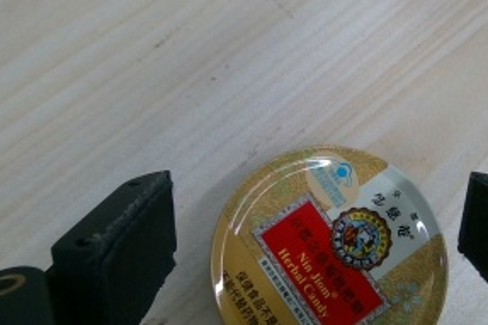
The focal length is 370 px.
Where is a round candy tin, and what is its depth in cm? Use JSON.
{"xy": [329, 257], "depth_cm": 10.7}
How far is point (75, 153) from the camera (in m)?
0.136
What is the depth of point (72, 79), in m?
0.141
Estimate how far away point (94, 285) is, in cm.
6.2
